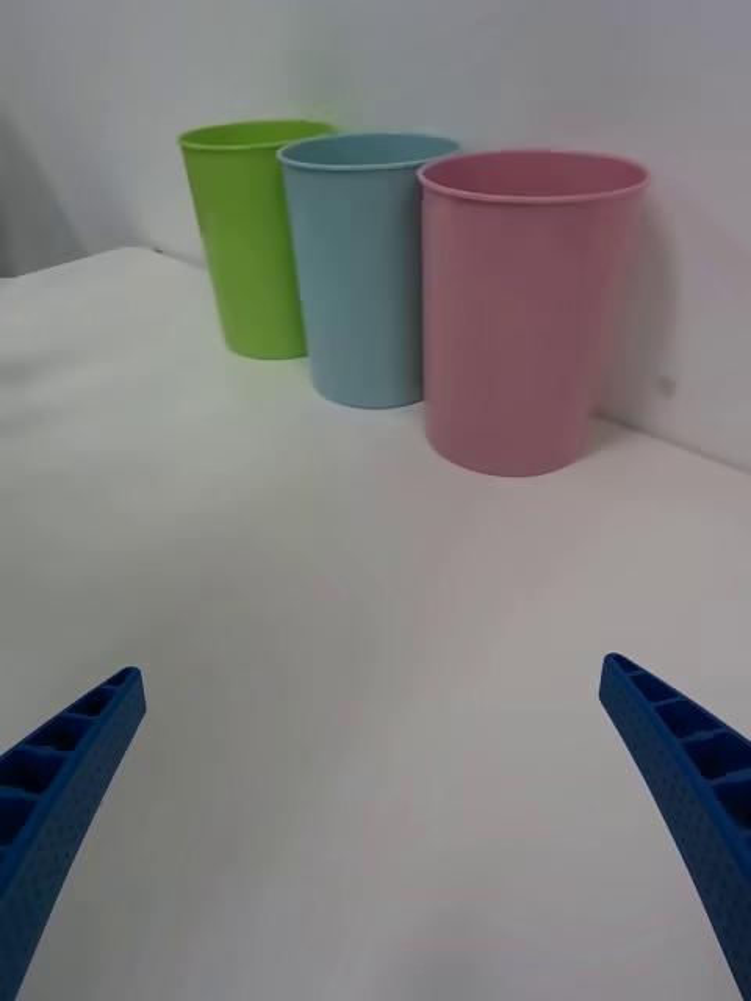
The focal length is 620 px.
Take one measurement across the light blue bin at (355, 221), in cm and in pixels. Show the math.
True size ≈ 26.3 cm
Opposite edges: (359, 405), (369, 133)
Size in pixels = √((369 − 359)² + (405 − 133)²) = 272 px
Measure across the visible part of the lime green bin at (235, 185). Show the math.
True size ≈ 25.7 cm
Opposite edges: (255, 122), (255, 357)
Size in pixels = 357 − 122 = 235 px
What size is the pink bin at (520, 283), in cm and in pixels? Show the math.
True size ≈ 26.3 cm
Opposite edges: (534, 152), (534, 474)
Size in pixels = 474 − 152 = 322 px
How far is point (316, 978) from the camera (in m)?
0.26
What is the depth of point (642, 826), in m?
0.30
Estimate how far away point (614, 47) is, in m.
0.44
